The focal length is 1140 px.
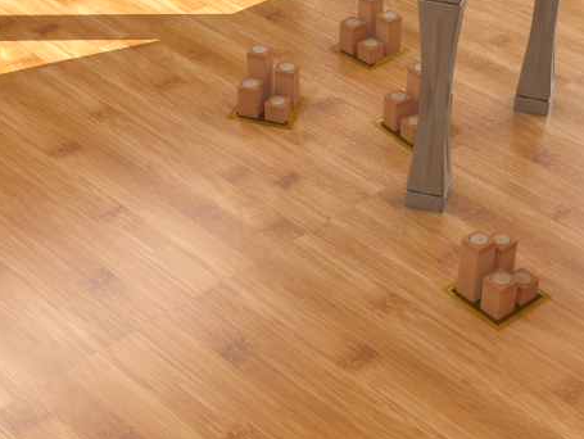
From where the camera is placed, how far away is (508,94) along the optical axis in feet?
8.34

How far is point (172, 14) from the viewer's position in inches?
112

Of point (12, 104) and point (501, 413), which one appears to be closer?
point (501, 413)

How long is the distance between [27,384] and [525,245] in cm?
92

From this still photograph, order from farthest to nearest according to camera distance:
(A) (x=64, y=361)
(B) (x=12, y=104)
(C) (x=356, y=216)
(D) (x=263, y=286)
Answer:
(B) (x=12, y=104)
(C) (x=356, y=216)
(D) (x=263, y=286)
(A) (x=64, y=361)

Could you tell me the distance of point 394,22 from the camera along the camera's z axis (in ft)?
8.64

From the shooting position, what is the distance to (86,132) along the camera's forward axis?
7.94 ft

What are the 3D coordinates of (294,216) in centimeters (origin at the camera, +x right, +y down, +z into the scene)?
(1, -1, 219)

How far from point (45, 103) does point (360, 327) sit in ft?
3.15

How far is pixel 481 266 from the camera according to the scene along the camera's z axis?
1937mm

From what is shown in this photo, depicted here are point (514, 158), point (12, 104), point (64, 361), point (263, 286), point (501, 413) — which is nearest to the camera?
point (501, 413)

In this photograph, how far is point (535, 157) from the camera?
2.34 m

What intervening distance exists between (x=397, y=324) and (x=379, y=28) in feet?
3.12

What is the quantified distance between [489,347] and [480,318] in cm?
7

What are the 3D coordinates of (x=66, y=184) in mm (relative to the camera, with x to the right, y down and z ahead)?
(-433, -67, 2276)

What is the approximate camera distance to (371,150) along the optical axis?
236 centimetres

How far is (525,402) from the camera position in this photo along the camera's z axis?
1.79m

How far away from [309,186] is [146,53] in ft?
2.10

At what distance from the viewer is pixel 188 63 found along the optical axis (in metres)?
2.65

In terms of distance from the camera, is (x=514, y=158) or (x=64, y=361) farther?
(x=514, y=158)

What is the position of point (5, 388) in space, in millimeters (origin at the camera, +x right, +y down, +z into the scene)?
(-444, 265, 1840)

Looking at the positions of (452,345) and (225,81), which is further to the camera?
(225,81)

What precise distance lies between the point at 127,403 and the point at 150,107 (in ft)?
2.86
